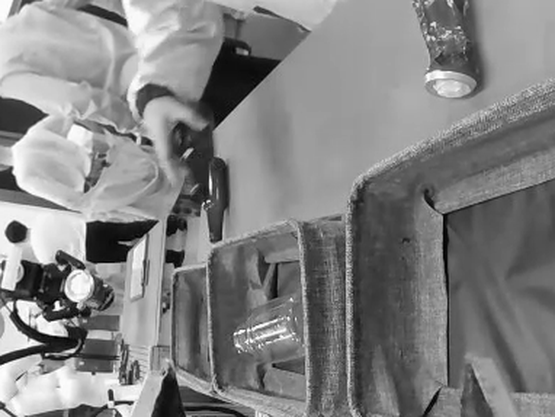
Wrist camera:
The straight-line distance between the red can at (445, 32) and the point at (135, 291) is 264.0 centimetres.
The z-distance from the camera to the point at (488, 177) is 41.7 centimetres.
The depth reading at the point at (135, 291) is 284.0 centimetres.
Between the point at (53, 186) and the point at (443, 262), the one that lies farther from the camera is the point at (53, 186).
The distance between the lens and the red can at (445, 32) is 45.7 centimetres.
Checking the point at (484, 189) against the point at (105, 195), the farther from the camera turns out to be the point at (105, 195).
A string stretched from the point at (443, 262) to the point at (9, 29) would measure 128.6 centimetres.
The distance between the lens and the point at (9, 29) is 123.6 centimetres.
